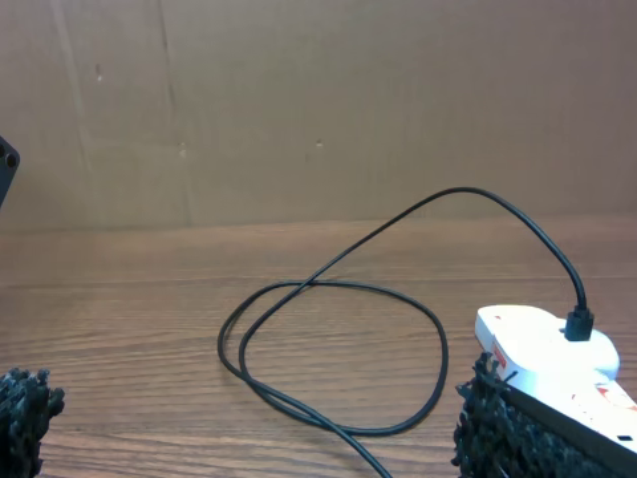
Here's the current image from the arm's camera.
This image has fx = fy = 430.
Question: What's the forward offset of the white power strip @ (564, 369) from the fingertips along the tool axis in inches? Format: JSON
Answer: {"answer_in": 5.5}

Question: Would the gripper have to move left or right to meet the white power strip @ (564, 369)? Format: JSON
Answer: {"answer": "right"}

